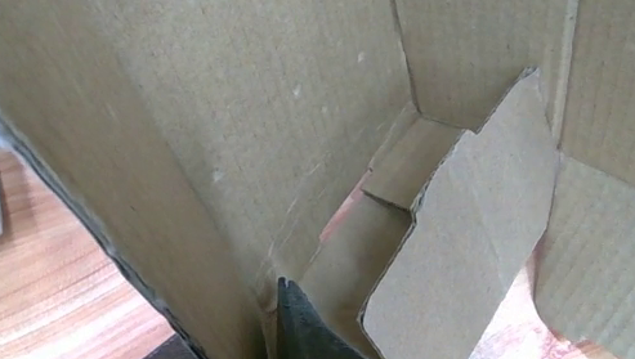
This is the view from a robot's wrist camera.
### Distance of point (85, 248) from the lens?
About 185 mm

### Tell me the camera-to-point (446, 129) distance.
About 192 mm

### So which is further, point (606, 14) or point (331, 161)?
Point (331, 161)

